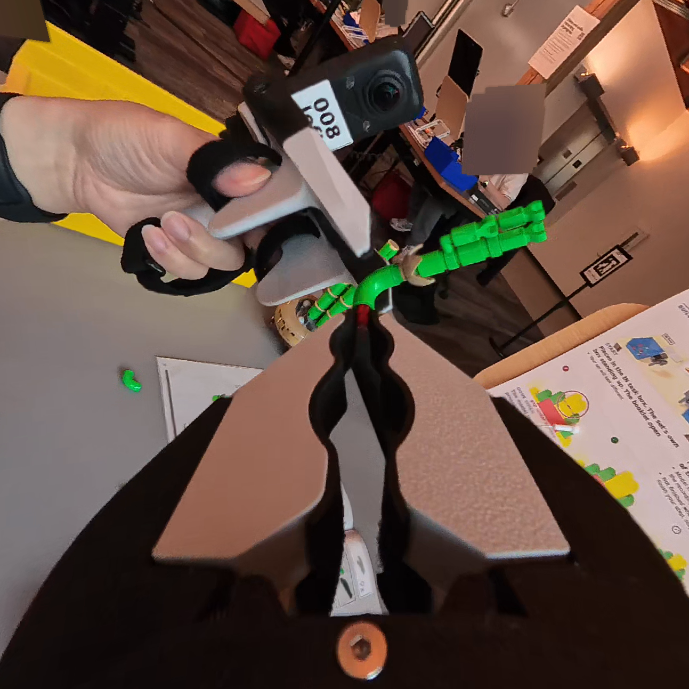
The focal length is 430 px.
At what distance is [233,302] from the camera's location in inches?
21.71

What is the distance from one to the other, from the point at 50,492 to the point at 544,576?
1.121ft

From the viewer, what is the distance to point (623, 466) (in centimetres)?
38.8

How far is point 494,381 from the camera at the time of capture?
485 millimetres

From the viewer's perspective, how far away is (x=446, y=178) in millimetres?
2267

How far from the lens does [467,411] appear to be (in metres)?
0.090

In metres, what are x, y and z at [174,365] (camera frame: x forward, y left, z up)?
(0.435, 0.166, -0.022)

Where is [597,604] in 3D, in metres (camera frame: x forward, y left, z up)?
(0.055, -0.034, -0.035)

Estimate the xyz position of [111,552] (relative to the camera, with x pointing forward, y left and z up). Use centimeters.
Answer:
(6.6, 3.5, -3.2)

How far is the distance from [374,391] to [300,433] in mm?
540

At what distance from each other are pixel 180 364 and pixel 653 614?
0.436 m

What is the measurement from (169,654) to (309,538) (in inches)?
0.96

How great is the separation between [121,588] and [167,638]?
0.014 m

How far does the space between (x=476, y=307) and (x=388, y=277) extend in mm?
3814

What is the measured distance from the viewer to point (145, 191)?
229mm

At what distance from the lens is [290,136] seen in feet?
0.572

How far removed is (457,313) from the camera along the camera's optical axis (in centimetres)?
333.3

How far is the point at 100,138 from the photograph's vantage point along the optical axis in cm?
21.6
